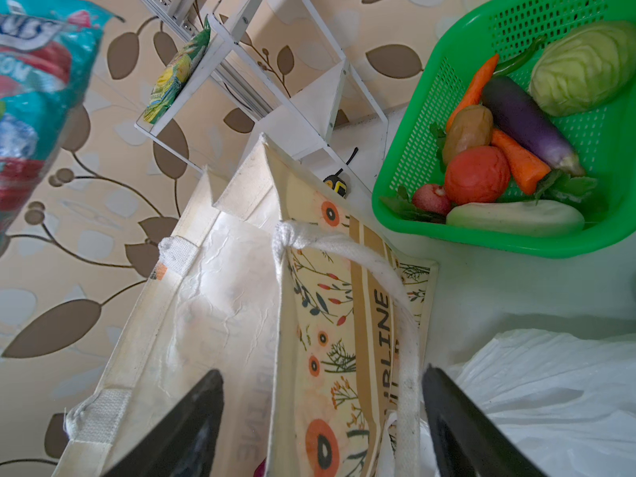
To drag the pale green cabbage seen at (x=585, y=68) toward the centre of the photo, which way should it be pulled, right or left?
left
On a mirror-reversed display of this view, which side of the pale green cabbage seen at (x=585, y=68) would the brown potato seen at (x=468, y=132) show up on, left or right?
right
